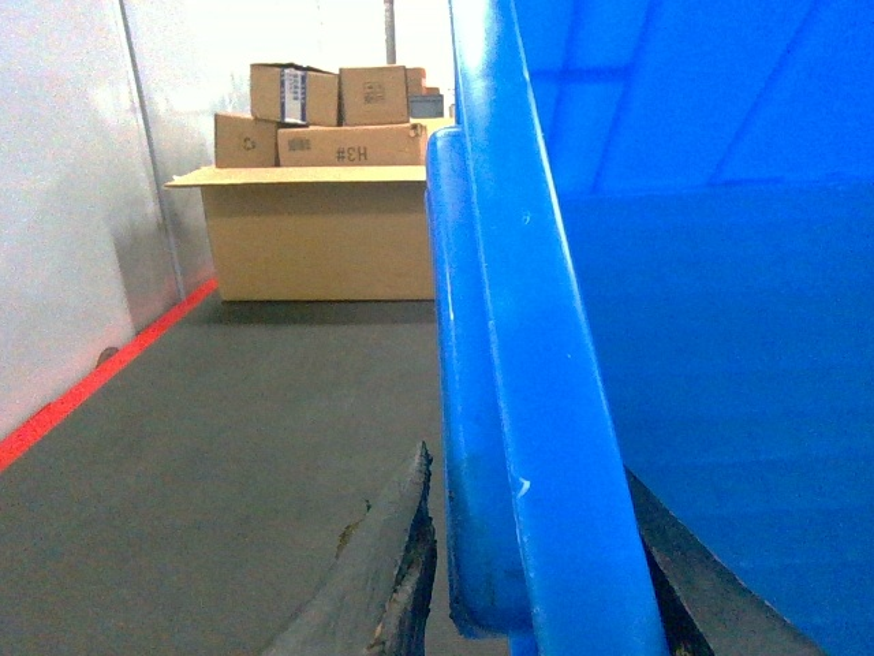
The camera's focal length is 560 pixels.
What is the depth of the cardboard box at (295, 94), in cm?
96.7
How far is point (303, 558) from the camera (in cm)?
46.6
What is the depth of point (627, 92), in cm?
23.8
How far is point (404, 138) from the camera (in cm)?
98.3
